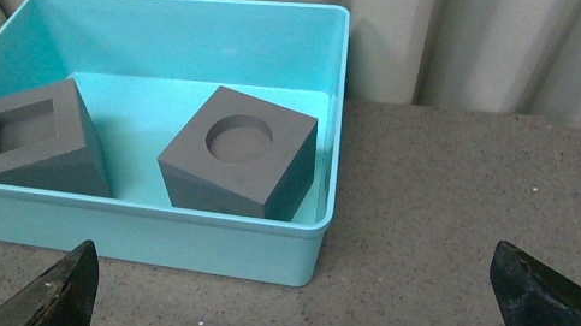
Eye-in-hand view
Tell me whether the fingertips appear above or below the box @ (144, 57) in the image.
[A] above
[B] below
B
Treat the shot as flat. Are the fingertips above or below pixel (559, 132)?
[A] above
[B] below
B
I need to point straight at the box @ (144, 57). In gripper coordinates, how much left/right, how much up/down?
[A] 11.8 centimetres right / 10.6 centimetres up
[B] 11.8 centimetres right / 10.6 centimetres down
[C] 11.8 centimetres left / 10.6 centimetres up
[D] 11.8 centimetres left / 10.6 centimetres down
D
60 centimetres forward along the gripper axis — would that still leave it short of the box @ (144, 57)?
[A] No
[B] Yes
A
